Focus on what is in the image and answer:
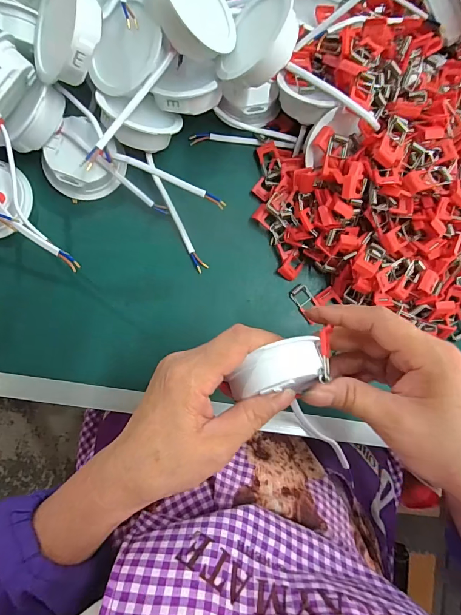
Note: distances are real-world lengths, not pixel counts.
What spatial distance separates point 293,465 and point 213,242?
22.8 centimetres

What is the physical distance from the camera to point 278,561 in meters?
0.231

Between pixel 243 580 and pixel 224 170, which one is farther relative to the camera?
pixel 224 170

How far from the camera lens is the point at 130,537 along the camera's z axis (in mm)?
224

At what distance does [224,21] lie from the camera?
0.281 meters

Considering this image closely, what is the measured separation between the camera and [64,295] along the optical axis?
12.27 inches

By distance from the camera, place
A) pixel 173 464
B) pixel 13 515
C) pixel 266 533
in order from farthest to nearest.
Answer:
pixel 266 533
pixel 13 515
pixel 173 464

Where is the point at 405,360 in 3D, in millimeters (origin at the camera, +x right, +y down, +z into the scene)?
(100, 30, 204)

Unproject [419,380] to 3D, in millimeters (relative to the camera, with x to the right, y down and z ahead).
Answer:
(107, 41, 201)

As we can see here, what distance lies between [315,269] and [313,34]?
0.668 ft

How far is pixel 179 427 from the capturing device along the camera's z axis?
0.191 metres

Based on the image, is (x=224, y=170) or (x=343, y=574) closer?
(x=343, y=574)

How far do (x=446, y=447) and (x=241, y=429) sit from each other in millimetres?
109

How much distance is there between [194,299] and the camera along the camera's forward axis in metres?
0.326

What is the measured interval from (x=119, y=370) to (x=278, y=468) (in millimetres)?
174

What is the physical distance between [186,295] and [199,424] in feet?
0.484

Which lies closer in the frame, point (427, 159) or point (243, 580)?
point (243, 580)

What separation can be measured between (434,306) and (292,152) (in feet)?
0.637

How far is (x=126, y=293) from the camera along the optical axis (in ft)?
1.049

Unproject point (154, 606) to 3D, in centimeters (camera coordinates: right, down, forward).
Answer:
(-3.9, 15.4, 18.0)

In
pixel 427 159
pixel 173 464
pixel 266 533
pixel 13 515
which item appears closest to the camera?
pixel 173 464

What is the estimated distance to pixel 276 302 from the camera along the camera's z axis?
331 millimetres

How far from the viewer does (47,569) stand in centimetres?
19.7
